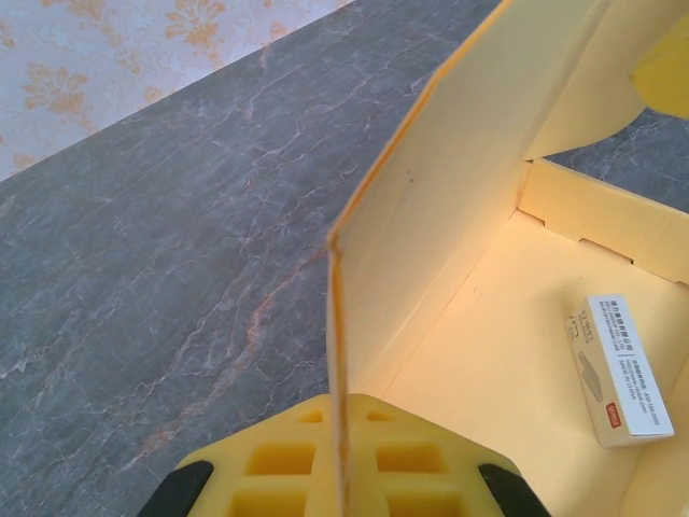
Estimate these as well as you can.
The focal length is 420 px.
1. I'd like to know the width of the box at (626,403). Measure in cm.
About 2.8 cm
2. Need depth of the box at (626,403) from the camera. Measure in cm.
About 15.3 cm
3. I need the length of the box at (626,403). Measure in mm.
About 56 mm
